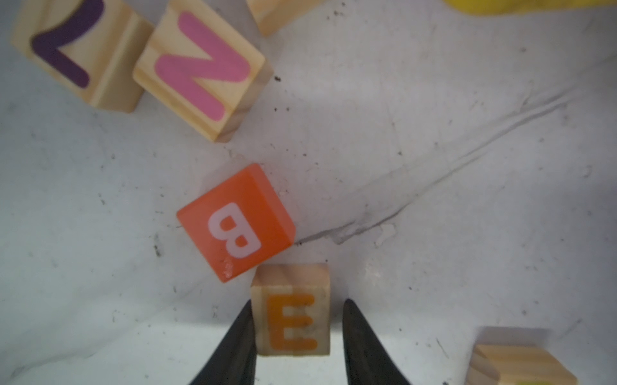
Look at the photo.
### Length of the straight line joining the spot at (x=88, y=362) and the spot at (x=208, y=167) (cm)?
11.5 cm

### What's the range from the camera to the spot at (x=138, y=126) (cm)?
8.1 cm

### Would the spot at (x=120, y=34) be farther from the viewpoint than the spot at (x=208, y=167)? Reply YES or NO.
NO

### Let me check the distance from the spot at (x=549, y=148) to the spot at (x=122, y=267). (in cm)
17.7 cm

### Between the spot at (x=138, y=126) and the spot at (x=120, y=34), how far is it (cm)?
2.9 cm

